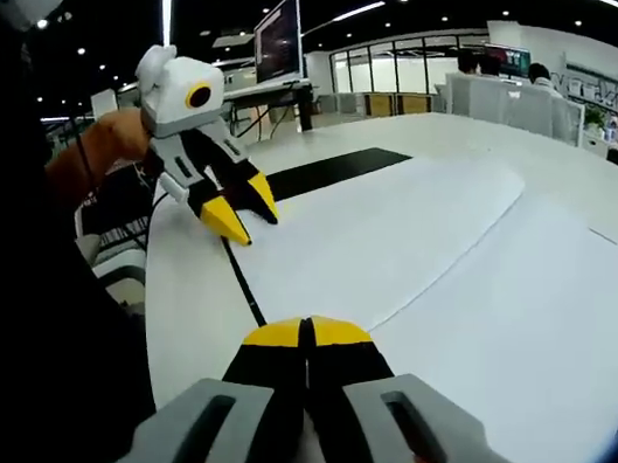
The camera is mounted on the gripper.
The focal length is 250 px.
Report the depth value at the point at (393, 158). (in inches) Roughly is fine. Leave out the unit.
15
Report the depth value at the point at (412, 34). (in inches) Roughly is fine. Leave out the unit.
152
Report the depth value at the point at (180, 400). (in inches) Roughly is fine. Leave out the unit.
2
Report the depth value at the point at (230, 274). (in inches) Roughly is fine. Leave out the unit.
7
